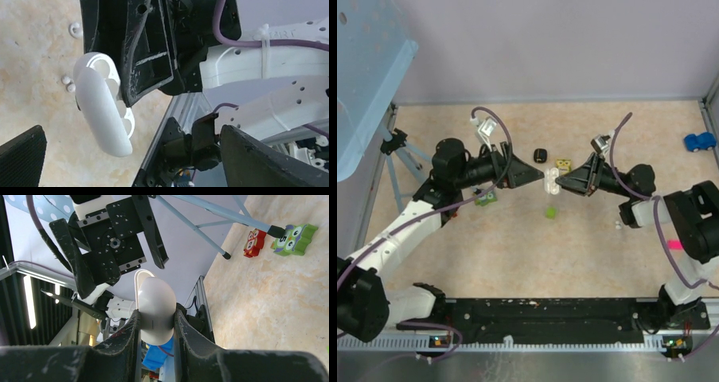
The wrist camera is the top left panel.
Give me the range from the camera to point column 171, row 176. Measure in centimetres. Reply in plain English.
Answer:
The camera is separated from point column 171, row 176 by 60.8cm.
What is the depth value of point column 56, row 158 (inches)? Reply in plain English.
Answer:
From the lens, point column 56, row 158 is about 16.0in away.
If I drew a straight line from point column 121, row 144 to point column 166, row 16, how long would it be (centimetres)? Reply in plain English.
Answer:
In the real scene, point column 121, row 144 and point column 166, row 16 are separated by 13.0cm, point to point.
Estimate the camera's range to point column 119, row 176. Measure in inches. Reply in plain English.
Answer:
Relative to the camera, point column 119, row 176 sits at a depth of 19.9in.
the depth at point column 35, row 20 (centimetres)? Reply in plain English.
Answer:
The distance between the lens and point column 35, row 20 is 44.9cm.
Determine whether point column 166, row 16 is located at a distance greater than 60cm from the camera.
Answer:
No
